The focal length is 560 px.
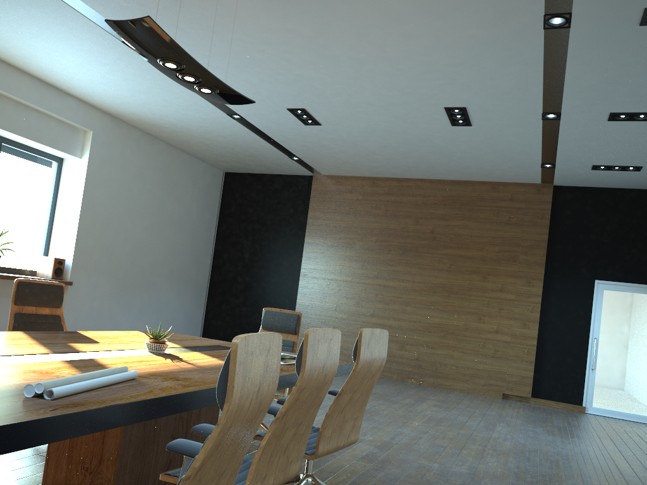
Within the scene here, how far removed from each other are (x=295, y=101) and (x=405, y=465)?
183 inches

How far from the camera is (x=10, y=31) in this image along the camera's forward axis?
20.0ft

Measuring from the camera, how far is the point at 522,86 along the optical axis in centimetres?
580

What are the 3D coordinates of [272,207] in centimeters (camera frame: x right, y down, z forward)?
(-105, -125, 1146)

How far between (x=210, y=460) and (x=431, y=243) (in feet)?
29.4

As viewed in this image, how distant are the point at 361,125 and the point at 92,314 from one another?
5110mm

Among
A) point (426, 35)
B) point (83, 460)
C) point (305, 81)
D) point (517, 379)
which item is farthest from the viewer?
point (517, 379)

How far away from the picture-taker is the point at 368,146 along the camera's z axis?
8.70m

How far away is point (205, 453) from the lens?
4.68 ft

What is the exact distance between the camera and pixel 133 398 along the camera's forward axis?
206 cm

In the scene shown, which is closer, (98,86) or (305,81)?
(305,81)

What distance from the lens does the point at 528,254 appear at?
9.50m

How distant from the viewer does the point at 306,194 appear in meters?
11.2

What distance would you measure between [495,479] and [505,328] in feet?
17.5

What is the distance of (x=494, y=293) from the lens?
9.64 m

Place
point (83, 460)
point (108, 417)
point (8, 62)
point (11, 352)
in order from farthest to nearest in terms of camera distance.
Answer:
point (8, 62), point (83, 460), point (11, 352), point (108, 417)

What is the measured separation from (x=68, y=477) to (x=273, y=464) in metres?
1.36

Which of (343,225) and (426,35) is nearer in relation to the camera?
(426,35)

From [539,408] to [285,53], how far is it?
21.8 ft

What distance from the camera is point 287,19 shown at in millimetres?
5046

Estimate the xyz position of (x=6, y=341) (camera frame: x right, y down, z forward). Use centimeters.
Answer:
(-174, 40, 307)

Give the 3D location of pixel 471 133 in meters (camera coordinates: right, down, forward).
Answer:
(1.97, -1.80, 7.47)

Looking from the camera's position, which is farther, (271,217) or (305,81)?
(271,217)
